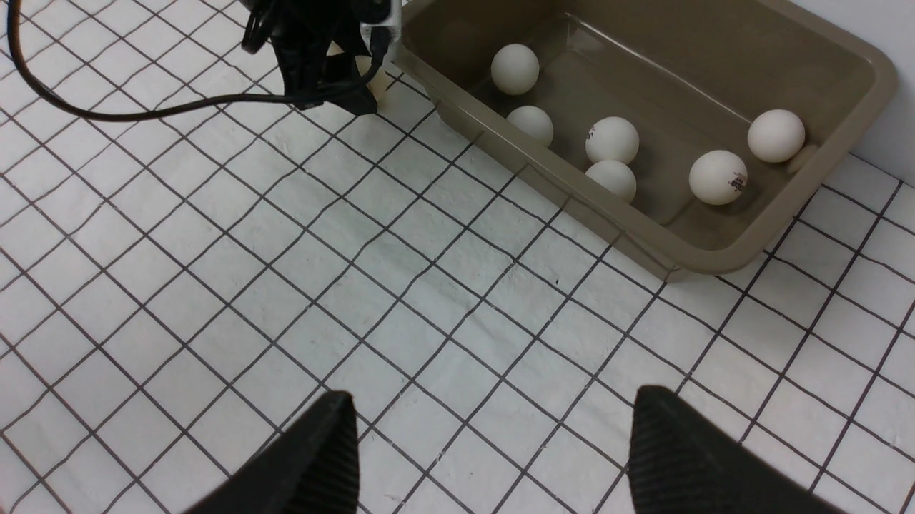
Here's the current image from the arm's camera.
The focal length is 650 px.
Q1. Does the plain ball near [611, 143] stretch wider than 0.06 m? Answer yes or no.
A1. no

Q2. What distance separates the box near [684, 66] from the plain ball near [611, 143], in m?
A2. Somewhere around 0.115 m.

